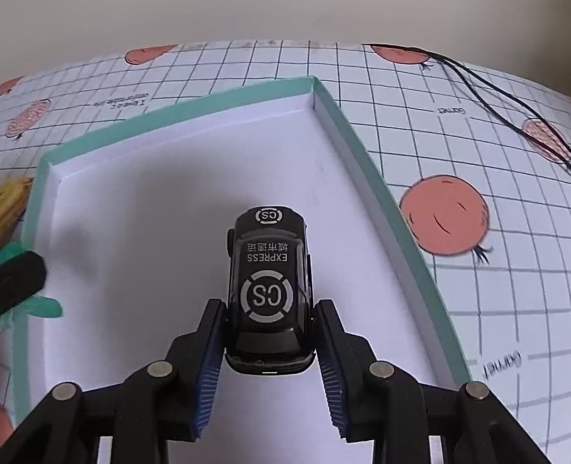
Question: What depth does the camera see the green figurine located at (41, 304) at in centimetres? A rough figure will do. Number only.
Answer: 13

Question: What depth does the camera see the black toy car located at (269, 273) at in centimetres? A rough figure will do. Number only.
Answer: 11

Question: What depth does the camera see point (260, 212) at in centimetres? A rough figure will do. Number only.
Answer: 13

Question: What depth does the camera see the box located at (190, 203) at in centimetres? A rough figure will do. Number only.
Answer: 20

